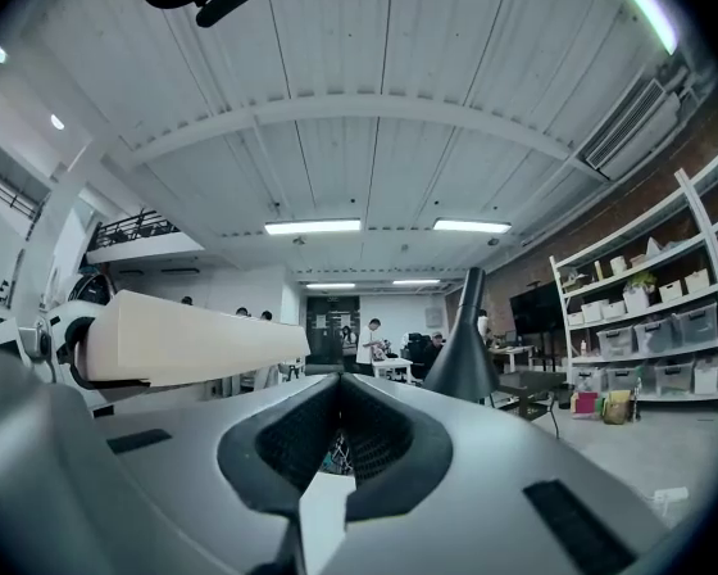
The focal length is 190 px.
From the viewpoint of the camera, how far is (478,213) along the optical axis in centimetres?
273.9

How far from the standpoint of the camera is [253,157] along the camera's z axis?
5.371 ft

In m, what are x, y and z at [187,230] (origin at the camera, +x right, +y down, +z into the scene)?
(-2.765, -0.923, 2.391)

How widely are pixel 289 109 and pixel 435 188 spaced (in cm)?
190.7

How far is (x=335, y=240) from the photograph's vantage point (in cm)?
347.6

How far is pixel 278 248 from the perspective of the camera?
363.4 centimetres

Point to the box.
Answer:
[190, 336]

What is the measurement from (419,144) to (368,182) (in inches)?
29.48

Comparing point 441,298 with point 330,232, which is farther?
point 441,298

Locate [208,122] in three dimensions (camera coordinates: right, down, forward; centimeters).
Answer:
(-129.3, -145.3, 107.3)

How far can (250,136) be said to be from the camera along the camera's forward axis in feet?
4.607

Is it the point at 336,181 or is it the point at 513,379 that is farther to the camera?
the point at 336,181

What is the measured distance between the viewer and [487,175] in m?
1.981

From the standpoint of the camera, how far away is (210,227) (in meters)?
2.732

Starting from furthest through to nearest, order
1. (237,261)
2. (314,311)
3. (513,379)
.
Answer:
(314,311)
(237,261)
(513,379)

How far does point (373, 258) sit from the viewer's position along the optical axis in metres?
4.328

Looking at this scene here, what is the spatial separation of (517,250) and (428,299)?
8.308ft

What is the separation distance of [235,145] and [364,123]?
1.311 meters
